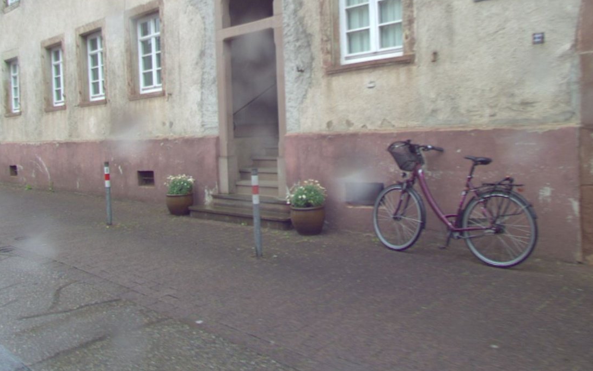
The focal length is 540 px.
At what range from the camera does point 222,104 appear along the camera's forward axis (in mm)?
8447

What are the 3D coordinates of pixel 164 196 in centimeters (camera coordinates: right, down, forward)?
(-238, 20, 969)

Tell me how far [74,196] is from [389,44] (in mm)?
8155

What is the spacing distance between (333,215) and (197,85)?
338 cm

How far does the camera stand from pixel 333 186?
7010mm

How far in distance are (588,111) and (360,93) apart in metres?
2.50

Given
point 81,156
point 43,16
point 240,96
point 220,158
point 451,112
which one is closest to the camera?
point 451,112

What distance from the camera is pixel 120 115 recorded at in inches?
416

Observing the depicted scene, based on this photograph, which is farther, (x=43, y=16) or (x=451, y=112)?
(x=43, y=16)

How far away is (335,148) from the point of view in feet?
22.7

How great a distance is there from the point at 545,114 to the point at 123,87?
306 inches

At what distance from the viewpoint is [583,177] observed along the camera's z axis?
5.10 m

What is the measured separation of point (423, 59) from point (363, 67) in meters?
0.83

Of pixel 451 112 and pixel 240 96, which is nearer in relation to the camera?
pixel 451 112

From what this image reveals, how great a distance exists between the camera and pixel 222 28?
8310 mm

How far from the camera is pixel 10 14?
14.4m

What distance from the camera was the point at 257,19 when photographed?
9.38m

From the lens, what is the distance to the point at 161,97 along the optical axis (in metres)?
9.57

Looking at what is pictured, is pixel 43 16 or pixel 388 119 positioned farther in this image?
pixel 43 16

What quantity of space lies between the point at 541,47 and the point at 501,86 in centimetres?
51

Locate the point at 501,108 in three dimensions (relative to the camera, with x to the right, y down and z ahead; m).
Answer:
(2.06, -0.76, 5.58)

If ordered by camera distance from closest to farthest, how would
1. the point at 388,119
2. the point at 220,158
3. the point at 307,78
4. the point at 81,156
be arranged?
the point at 388,119
the point at 307,78
the point at 220,158
the point at 81,156

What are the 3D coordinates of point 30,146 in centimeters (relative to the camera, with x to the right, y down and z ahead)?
(-692, -98, 1369)
